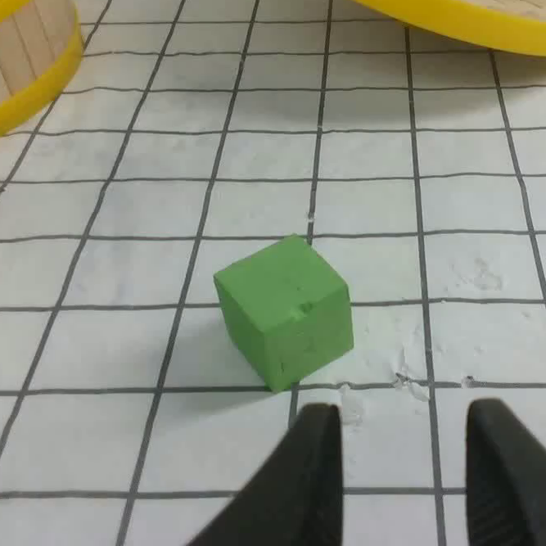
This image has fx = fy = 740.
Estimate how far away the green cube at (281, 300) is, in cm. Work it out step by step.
Actual span ~ 4.7 cm
Edge pixels: (254, 254), (321, 366)
Span in the image = sqrt((321 - 254)**2 + (366 - 254)**2) = 131 px
Depth = focal length * actual span / span in the image = 740 * 4.7 / 131 = 26.5 cm
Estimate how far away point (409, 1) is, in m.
0.345
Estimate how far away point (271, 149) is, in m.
0.370
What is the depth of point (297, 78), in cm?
41.8
